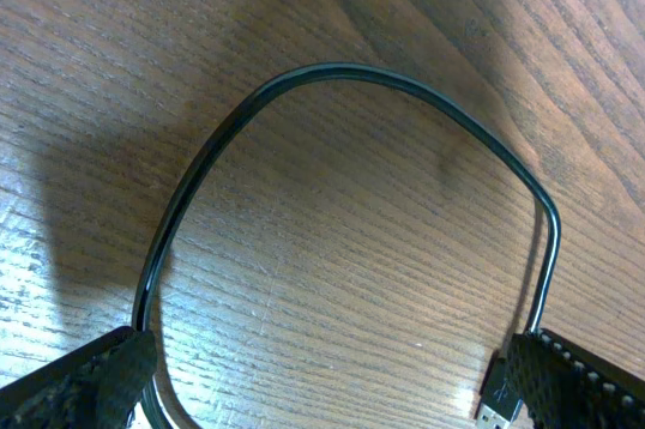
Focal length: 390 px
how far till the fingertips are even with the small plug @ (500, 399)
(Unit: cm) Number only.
4.3
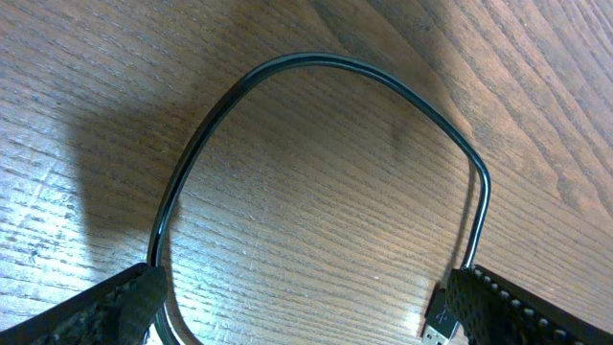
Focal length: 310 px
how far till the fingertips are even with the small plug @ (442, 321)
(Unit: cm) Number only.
4.3
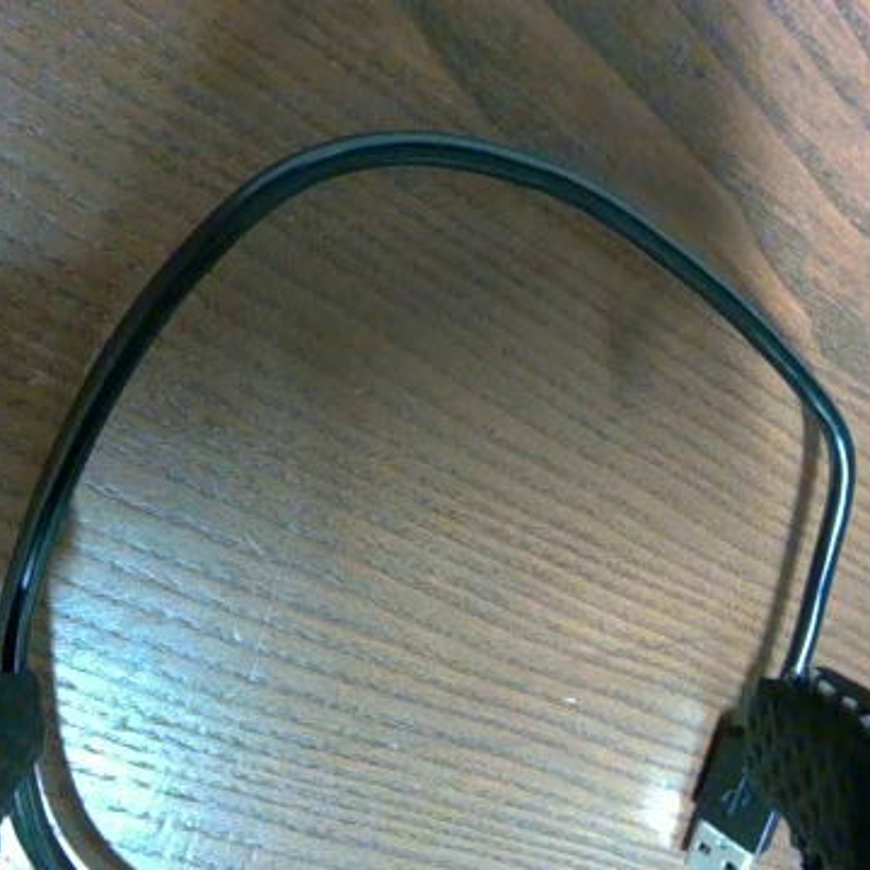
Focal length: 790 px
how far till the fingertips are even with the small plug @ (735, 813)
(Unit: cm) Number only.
4.2
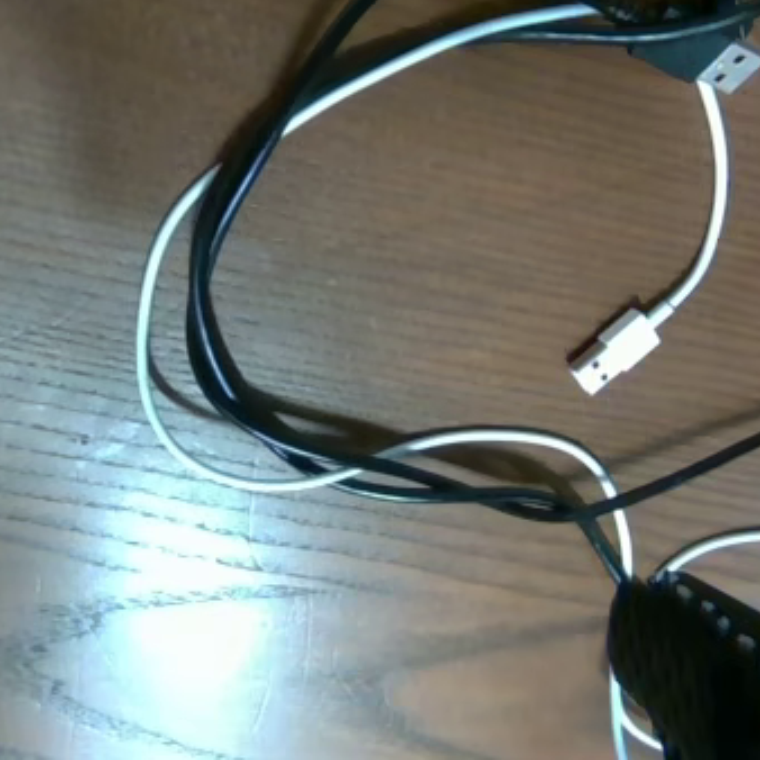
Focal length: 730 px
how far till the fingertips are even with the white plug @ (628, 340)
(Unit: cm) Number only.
12.5
